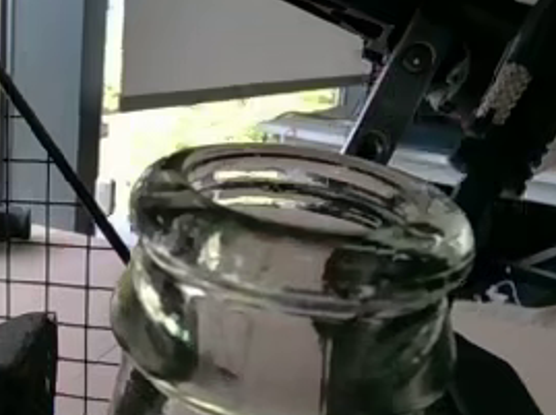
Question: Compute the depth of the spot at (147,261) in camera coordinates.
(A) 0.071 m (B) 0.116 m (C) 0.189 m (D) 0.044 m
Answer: (A)

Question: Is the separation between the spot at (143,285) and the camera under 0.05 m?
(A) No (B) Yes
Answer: (A)

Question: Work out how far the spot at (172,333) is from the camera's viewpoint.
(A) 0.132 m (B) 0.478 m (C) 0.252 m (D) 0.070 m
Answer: (D)

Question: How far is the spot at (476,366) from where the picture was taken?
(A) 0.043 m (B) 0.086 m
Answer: (B)

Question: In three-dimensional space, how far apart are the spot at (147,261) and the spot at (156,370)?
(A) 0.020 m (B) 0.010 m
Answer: (B)

